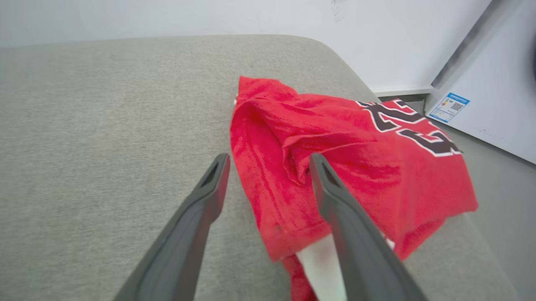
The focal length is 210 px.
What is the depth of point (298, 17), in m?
0.510
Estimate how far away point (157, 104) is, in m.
0.209
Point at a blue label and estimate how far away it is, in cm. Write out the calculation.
Location: (450, 106)
Edges: (441, 100), (456, 114)
Apparent size = sqrt((456 - 441)^2 + (114 - 100)^2) = 21 px
Physical size: about 7.6 cm
Distance = focal length * physical size / apparent size = 210 * 7.6 / 21 = 76.0 cm
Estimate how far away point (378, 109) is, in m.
0.218
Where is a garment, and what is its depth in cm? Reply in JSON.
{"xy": [356, 155], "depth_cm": 14.0}
